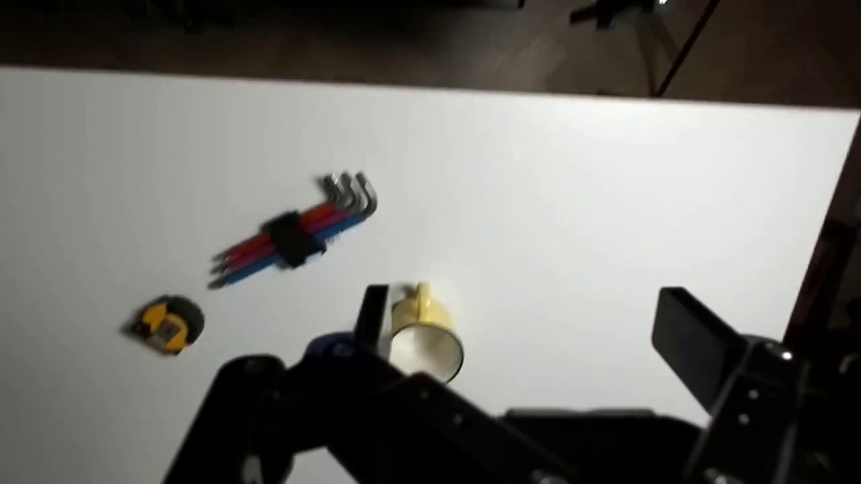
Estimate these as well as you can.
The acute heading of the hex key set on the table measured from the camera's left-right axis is 35 deg.
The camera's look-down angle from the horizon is 69 deg.
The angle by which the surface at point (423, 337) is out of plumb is 86 deg.
